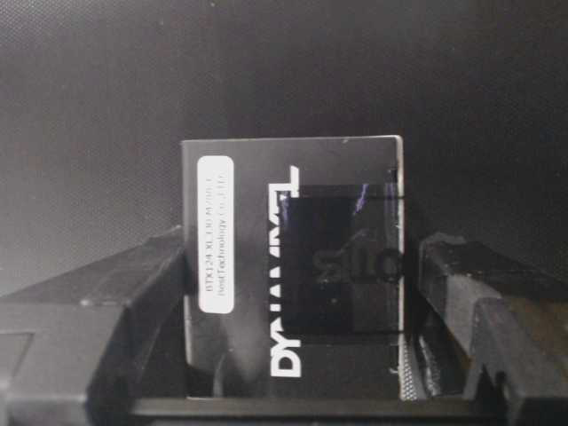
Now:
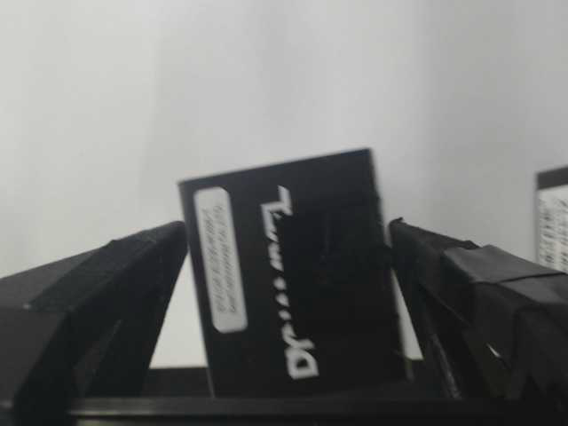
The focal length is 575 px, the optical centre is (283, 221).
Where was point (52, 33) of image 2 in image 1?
out of view
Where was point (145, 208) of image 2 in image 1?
out of view
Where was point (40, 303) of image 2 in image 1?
on the gripper
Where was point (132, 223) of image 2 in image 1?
out of view
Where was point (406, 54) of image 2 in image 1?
out of view
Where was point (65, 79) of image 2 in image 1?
out of view
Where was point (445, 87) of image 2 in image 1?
out of view
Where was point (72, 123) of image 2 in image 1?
out of view
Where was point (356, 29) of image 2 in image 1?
out of view
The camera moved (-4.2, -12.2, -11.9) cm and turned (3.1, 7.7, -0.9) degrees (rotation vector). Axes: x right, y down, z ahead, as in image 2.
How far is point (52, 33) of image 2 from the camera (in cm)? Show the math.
Same point in image 1: out of view, so can't triangulate
Depth by eye: about 20.9 cm
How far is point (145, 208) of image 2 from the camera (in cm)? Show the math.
Same point in image 1: out of view, so can't triangulate
Depth by eye: about 20.8 cm
